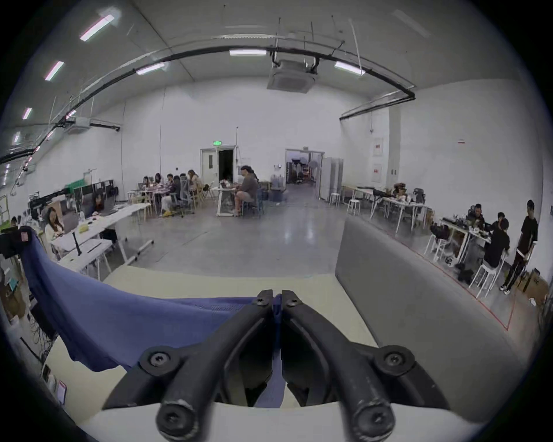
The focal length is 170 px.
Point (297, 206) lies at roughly 5687 mm from the camera.
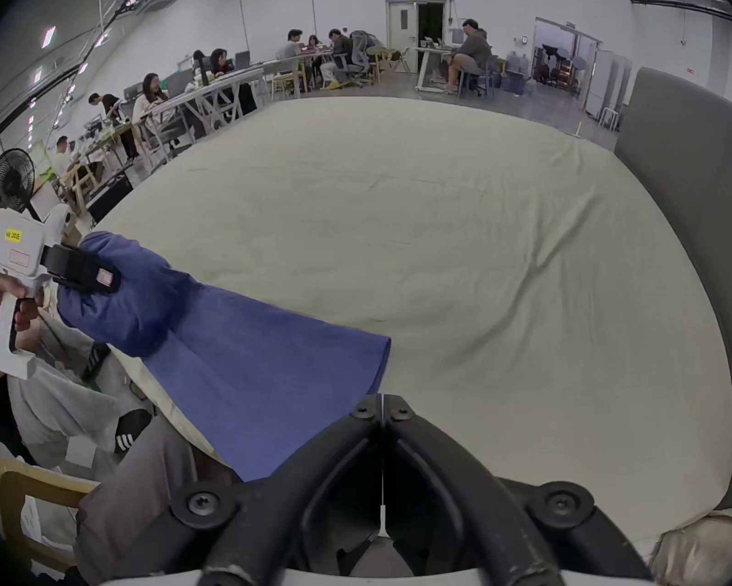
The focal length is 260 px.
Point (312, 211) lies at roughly 483 mm from the camera.
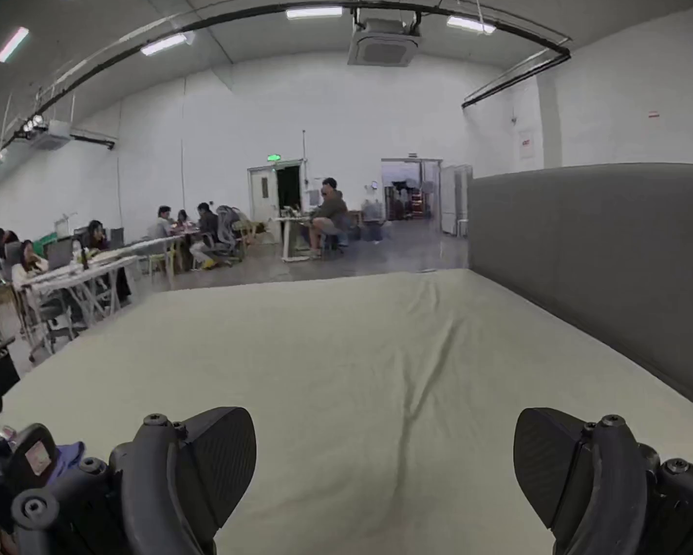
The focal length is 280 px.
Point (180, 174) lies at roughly 6467 mm from the camera.
